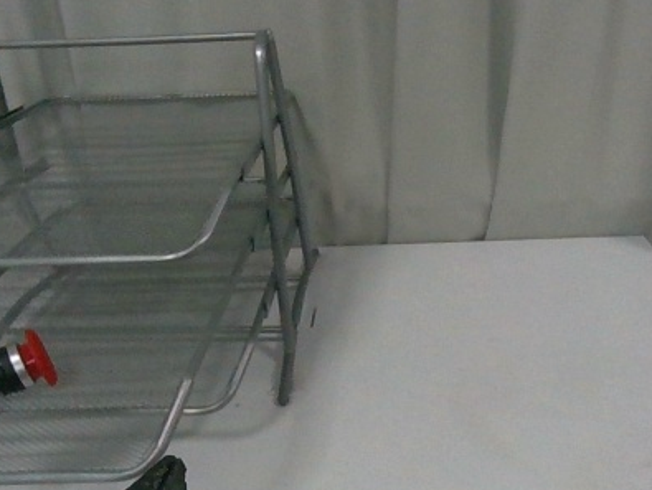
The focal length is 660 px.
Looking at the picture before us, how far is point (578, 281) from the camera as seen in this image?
640 mm

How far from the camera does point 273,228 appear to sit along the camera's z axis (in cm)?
53.8

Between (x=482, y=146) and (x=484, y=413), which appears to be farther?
(x=482, y=146)

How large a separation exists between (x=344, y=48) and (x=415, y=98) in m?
0.083

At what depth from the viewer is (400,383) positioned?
520 millimetres

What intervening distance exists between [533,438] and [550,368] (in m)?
0.088

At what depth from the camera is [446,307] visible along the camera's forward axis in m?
0.618

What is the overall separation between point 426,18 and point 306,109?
0.144m

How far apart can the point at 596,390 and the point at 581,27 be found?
1.146 ft

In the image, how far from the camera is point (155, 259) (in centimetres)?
41.6

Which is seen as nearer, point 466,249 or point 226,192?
point 226,192

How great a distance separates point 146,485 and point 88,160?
2.133 feet

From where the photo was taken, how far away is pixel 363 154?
0.714 metres

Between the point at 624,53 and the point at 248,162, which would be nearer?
the point at 248,162

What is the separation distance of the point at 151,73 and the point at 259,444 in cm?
37.5

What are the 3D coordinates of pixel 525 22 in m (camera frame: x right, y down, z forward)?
(0.186, -0.206, 0.619)

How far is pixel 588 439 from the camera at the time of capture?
0.446 m

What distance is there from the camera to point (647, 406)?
0.473 metres

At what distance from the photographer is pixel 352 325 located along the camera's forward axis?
599 mm

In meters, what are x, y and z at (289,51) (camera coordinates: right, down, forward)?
(-0.033, -0.182, 0.648)

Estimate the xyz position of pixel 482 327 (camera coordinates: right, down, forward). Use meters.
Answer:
(0.142, 0.075, 0.584)
